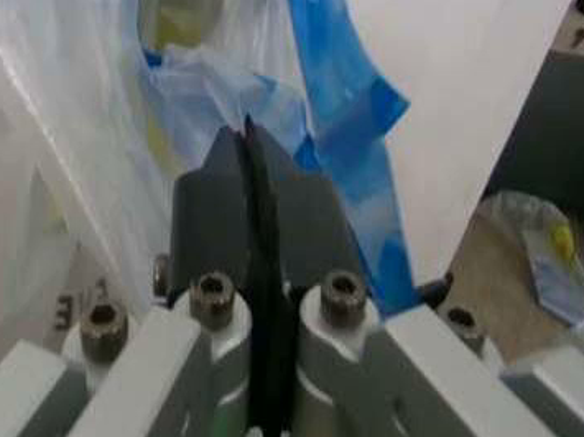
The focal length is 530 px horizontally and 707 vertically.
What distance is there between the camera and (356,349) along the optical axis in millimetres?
89

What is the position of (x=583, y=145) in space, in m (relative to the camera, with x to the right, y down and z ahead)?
(0.573, -0.114, 1.179)

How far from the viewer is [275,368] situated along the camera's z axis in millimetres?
101

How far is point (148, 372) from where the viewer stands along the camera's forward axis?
0.072 meters

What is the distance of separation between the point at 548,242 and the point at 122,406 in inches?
38.35

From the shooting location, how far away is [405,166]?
0.605 meters

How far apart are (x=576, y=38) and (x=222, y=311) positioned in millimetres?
1858

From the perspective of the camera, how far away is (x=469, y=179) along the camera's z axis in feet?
2.290

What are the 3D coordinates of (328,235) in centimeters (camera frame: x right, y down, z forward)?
(0.7, 0.2, 10.8)

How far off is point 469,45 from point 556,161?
0.660m

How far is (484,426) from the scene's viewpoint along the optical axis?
6.9cm

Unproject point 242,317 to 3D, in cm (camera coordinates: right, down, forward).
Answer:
(-0.8, 1.2, 9.1)

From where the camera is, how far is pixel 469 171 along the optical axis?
2.257 feet

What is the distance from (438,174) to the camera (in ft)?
2.137

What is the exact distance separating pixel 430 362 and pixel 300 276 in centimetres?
2.8

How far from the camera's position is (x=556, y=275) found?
0.926 metres
